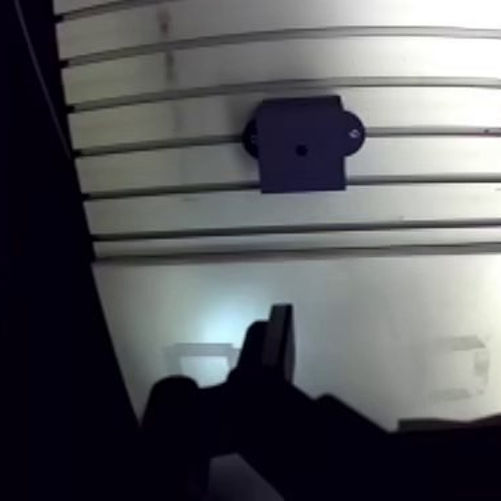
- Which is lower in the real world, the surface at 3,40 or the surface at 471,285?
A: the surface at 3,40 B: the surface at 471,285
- B
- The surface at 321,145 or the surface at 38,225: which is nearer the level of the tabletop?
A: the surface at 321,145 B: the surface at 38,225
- B
